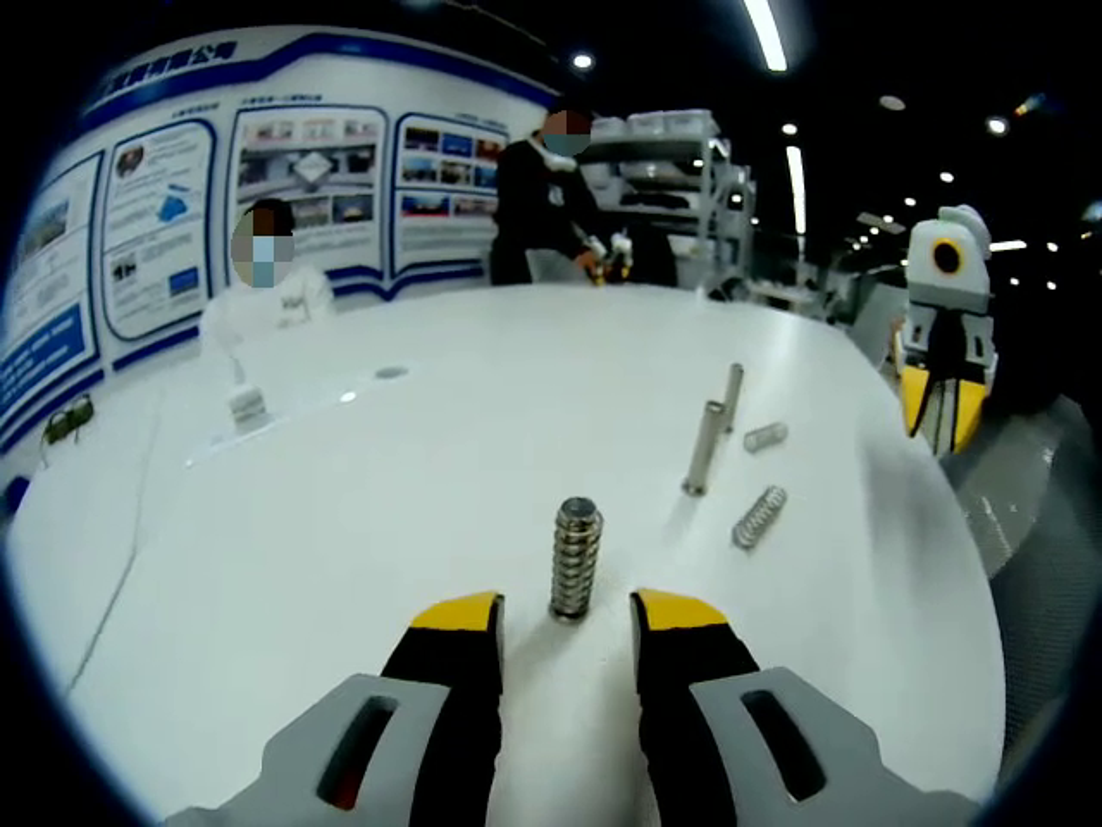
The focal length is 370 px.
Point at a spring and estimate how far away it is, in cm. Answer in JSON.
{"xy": [577, 555], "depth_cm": 11.5}
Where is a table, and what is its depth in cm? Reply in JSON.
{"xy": [519, 416], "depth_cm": 30.0}
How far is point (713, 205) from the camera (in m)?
2.273
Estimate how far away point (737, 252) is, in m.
2.941
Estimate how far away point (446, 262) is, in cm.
222.8
